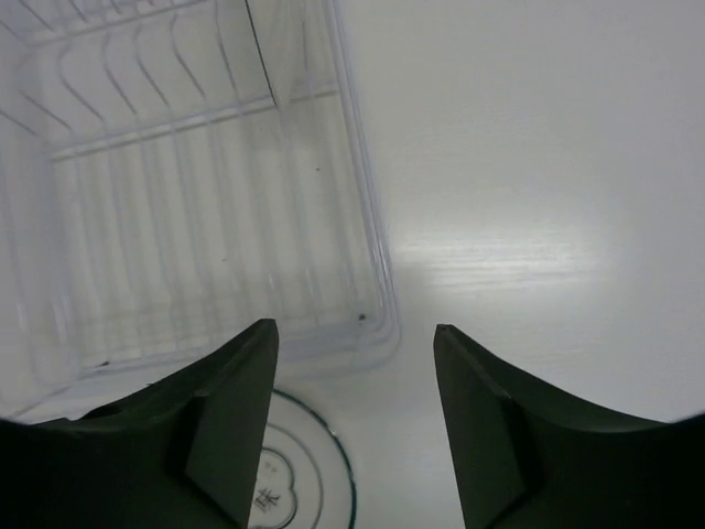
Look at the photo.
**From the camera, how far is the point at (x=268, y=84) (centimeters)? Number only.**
36.9

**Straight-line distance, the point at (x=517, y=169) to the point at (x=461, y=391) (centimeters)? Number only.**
27.7

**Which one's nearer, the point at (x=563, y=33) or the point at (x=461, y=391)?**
point at (x=461, y=391)

